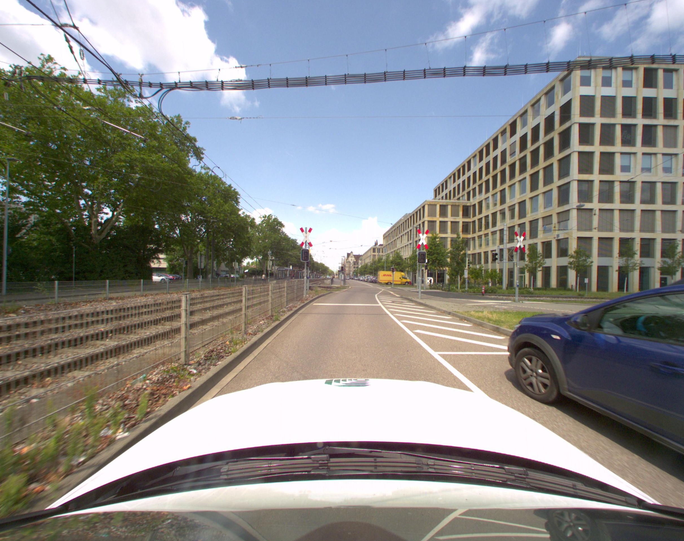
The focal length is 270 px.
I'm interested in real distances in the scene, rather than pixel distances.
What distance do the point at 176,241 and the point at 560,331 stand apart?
4380 centimetres

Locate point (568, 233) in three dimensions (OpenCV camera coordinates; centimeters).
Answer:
(3032, -487, 3644)

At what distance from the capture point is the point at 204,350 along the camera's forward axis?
185 inches

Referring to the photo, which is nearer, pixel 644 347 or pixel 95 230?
pixel 644 347

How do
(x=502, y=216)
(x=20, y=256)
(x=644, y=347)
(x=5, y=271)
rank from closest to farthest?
(x=644, y=347) → (x=5, y=271) → (x=20, y=256) → (x=502, y=216)

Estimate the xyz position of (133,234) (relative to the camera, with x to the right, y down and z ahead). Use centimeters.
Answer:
(-2287, -382, 3009)

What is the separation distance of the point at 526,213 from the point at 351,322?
49054 mm

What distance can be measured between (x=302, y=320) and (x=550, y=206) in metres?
45.9

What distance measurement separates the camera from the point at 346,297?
18.7 metres

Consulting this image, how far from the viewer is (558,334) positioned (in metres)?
2.99

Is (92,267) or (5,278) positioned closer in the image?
(5,278)

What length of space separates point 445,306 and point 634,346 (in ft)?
33.8

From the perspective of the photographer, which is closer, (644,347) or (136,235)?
(644,347)

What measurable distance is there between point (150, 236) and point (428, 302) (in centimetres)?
3488

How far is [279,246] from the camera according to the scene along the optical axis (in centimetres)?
7887

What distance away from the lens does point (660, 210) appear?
35.8m

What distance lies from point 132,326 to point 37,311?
1214 centimetres

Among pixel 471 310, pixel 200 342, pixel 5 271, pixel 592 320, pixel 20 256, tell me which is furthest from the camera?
pixel 20 256

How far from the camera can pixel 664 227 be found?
36.0 m

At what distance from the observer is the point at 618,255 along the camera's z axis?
1397 inches

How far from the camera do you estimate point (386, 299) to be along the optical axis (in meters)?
17.0

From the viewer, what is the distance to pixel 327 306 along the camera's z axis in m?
13.2

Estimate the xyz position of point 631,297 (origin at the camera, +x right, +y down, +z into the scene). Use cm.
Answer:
(261, 24, 245)
